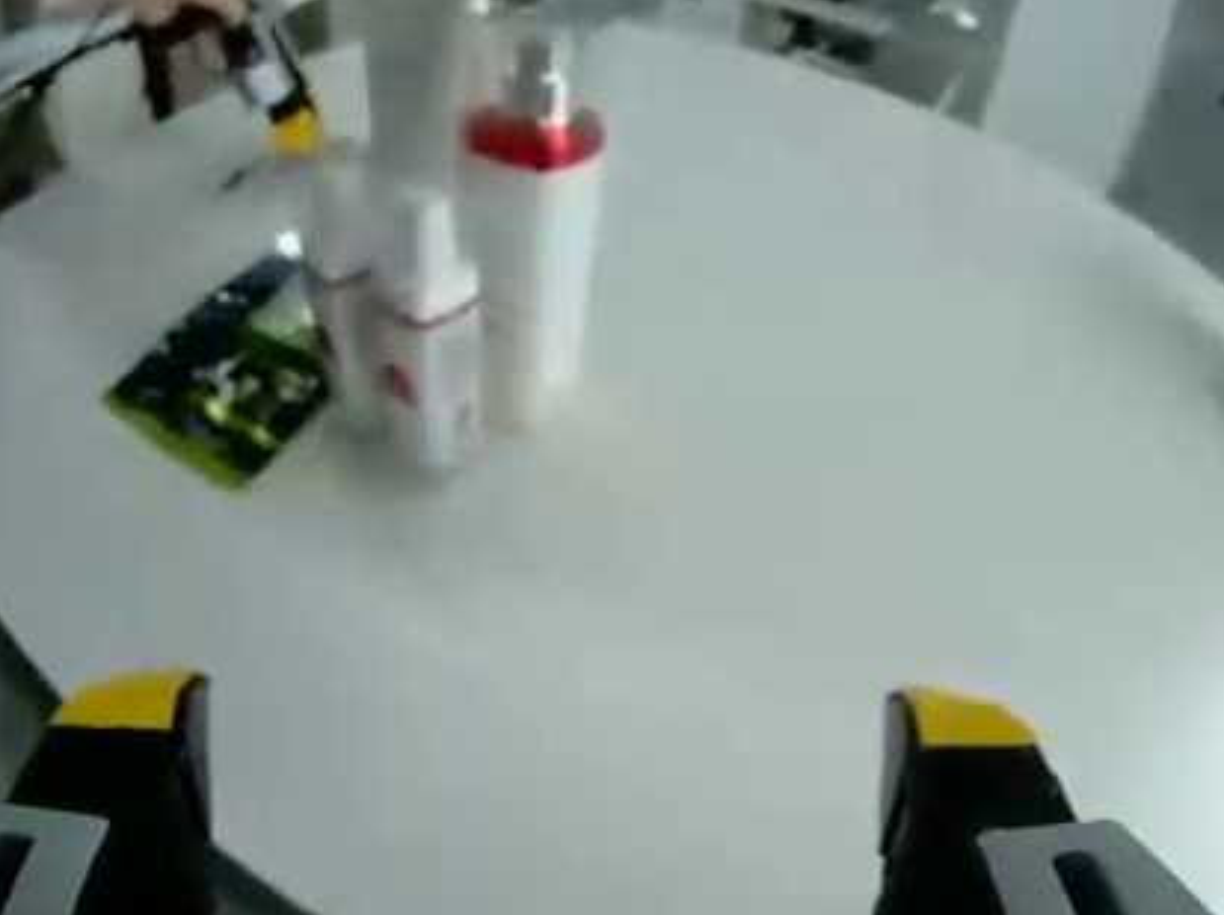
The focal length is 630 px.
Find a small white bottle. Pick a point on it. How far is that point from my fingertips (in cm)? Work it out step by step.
Where the fingertips would meet: at (578, 658), depth ≈ 12.8 cm
Small white bottle: at (425, 282), depth ≈ 18.2 cm
Ahead = object depth - fingertip depth = 18.2 - 12.8 = 5.4 cm
Right of the fingertips ≈ -4.1 cm
Down from the fingertips ≈ -9.1 cm
Straight-line distance = √(ahead² + right² + down²) = √(5.4² + (-4.1)² + (-9.1)²) = 11.3 cm
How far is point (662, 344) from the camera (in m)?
0.311
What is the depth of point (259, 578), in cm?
20.8
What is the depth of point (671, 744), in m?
0.174
